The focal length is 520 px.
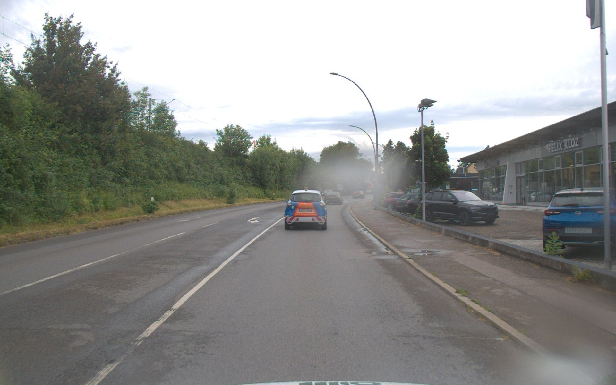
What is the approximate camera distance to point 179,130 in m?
45.9

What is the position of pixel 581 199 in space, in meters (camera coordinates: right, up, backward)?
(6.40, -0.24, -12.36)

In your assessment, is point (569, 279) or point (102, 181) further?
point (102, 181)

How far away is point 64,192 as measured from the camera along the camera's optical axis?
22399mm

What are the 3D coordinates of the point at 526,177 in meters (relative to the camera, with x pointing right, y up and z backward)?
(17.70, 0.93, -42.93)

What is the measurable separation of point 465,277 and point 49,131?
72.5ft

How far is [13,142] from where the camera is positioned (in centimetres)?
1924

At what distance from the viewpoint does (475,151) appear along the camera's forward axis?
5447 cm

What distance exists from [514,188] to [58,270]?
42.5 meters

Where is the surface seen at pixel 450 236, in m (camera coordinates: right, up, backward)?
(4.20, -1.38, -15.87)

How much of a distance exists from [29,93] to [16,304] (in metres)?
21.8

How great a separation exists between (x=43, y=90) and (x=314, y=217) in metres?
16.5

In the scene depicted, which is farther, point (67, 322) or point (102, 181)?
point (102, 181)

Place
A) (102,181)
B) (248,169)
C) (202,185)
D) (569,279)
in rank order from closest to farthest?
1. (569,279)
2. (102,181)
3. (202,185)
4. (248,169)

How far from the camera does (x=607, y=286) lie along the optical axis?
7.60 meters

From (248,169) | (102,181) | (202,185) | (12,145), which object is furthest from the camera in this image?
(248,169)

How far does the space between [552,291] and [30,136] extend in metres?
22.0

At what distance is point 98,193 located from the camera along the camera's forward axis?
2585 centimetres

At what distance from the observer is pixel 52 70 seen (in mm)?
27772

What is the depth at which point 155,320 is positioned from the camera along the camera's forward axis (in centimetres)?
603

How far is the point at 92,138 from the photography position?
27.8 metres

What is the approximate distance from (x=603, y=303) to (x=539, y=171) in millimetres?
35934

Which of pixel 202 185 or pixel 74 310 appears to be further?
pixel 202 185
